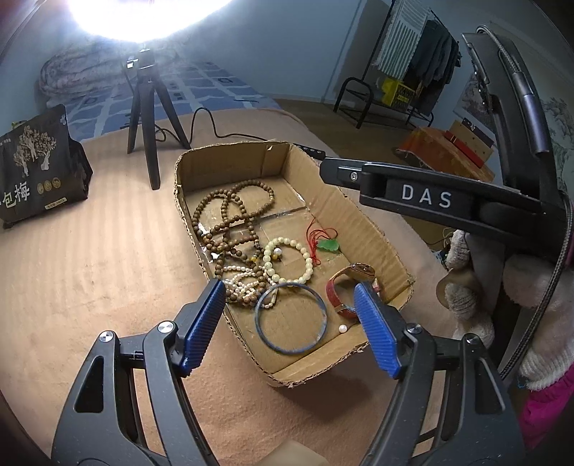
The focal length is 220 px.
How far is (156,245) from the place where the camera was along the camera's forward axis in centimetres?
21.6

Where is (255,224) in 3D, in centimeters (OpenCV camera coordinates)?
(-3.8, -0.1, 26.3)

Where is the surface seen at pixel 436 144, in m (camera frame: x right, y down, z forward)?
(1.004, -0.548, 1.175)

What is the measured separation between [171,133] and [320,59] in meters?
1.765

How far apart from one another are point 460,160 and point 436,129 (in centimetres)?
52.0

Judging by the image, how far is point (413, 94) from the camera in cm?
168.1

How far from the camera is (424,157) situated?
128.6cm

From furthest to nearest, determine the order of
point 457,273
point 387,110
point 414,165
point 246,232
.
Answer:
point 387,110
point 414,165
point 246,232
point 457,273

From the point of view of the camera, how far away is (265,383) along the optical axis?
156mm

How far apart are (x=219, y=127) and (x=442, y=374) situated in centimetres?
58.2

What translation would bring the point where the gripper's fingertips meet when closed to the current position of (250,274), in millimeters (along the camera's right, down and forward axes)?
(-37, 15, 89)

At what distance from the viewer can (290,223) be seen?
0.919ft

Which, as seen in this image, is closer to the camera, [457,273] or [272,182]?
[457,273]

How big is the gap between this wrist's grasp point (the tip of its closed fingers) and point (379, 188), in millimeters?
77

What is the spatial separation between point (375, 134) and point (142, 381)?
6.405 ft

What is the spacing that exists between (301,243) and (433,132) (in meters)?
1.694

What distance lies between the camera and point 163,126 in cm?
38.5

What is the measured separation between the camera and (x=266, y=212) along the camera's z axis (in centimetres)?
28.0

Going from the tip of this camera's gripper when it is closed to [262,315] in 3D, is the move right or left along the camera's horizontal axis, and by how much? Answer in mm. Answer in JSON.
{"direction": "left", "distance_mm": 23}

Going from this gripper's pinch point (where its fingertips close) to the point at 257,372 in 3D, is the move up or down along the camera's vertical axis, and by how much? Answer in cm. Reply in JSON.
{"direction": "down", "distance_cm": 9.3}

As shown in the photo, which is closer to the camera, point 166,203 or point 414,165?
point 166,203

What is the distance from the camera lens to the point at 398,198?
0.082 meters

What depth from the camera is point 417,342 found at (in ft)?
0.207

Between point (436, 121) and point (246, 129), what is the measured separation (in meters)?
3.112

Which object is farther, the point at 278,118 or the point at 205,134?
the point at 278,118

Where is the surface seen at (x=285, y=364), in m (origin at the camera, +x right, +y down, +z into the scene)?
(-0.003, 0.123, 0.169)

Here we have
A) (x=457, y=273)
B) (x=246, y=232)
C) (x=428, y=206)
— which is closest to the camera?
(x=428, y=206)
